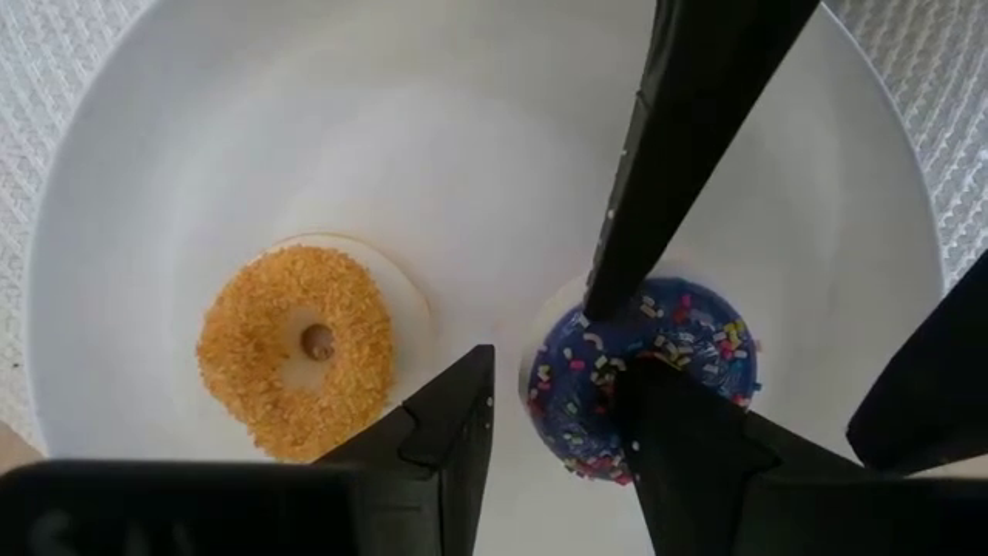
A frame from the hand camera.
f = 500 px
Query: Turn the picture a quarter turn clockwise: would the blue sprinkled donut at pixel (678, 334) be below or above the orange crumbed donut at pixel (297, 348)?
Result: Below.
Query: Which is horizontally closer to the image's left edge, the orange crumbed donut at pixel (297, 348) or the blue sprinkled donut at pixel (678, 334)?
Result: The orange crumbed donut.
Query: Which direction, left or right, would you tug the white plate at pixel (184, 125) to get it farther from the middle of the image?
Result: Left.
Query: Laying a cloth over one half of the frame, left or right, which half leaves the part of the white plate at pixel (184, 125) covered?
Result: Left.
